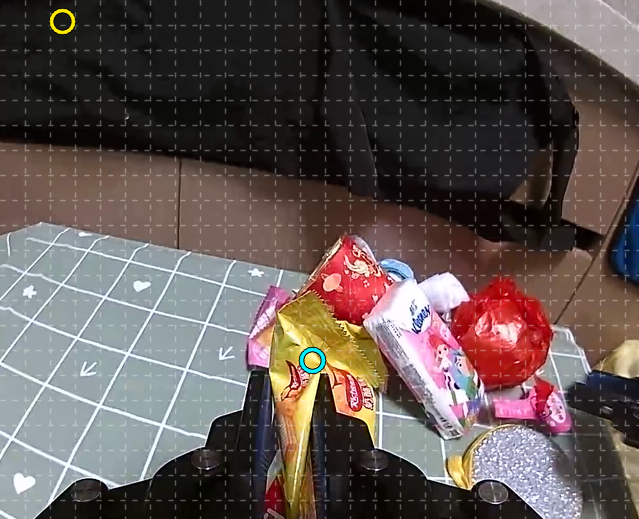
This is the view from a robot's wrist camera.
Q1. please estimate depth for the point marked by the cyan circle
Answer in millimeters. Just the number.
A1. 112

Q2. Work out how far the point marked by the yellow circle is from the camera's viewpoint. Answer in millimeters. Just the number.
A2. 238

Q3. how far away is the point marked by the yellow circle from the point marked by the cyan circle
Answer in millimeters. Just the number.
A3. 349

